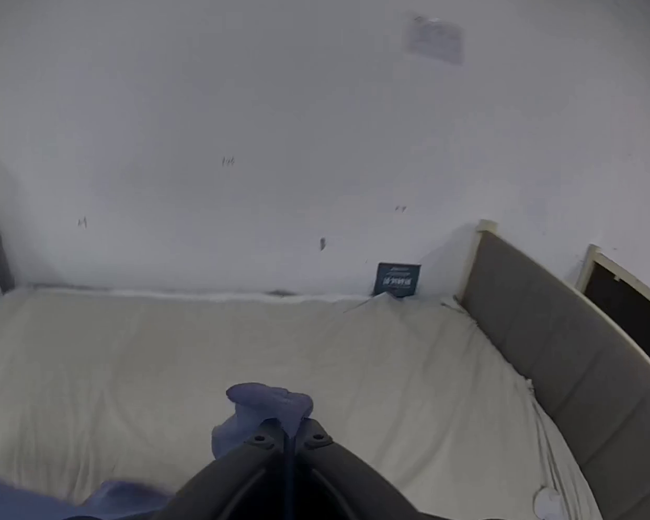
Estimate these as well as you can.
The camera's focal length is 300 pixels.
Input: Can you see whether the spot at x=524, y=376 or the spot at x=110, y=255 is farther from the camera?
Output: The spot at x=110, y=255 is the farther one.
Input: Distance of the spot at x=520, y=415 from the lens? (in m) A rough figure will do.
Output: 0.55 meters.
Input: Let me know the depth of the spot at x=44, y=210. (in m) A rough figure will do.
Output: Somewhere near 0.89 meters.
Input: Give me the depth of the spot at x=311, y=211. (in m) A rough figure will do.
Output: Depth: 1.03 meters.
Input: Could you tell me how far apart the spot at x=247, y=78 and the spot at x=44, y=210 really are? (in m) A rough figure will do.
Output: That's roughly 1.02 meters.
